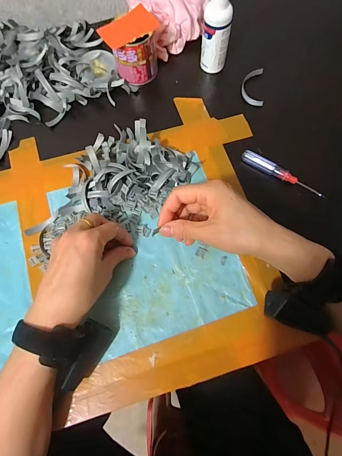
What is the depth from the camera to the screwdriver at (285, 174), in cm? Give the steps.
Opposite edges: (242, 154), (323, 195)
True span across the view ≈ 12.7 cm
Apparent span = √((323 - 242)² + (195 - 154)²) = 91 px
Focal length ≈ 280 px
Distance = focal length · true span / apparent span = 280 · 12.7 / 91 = 39.1 cm
